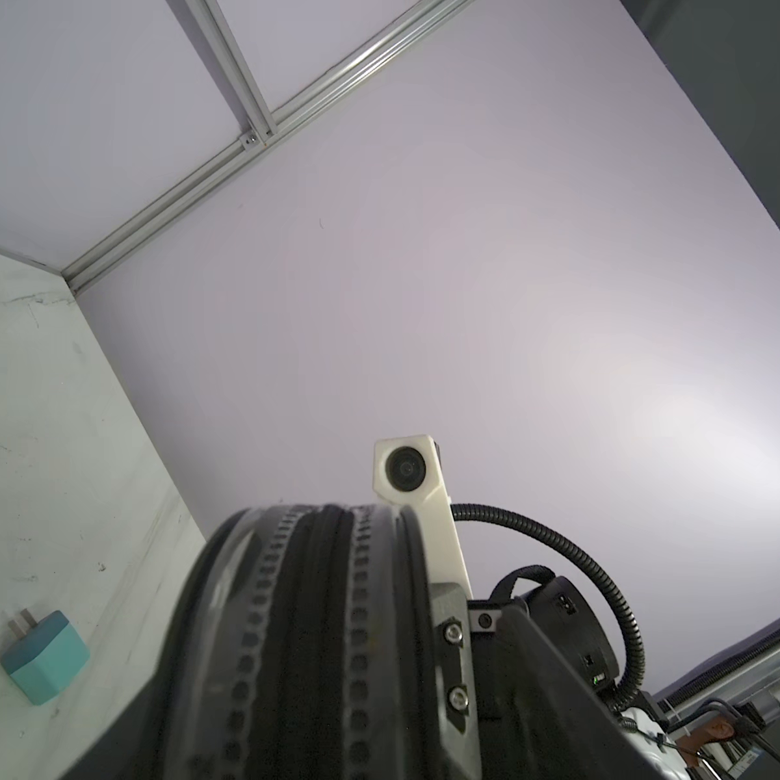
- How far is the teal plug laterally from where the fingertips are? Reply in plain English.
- In the left-right direction, the teal plug is displaced from the claw by 0.242 m left.
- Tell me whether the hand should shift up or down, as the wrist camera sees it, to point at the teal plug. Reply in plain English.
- For the jaws to point directly at the teal plug, the camera frame direction is down.
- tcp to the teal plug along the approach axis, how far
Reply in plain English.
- In the gripper's forward direction, the gap from the tips to the teal plug measures 0.143 m.
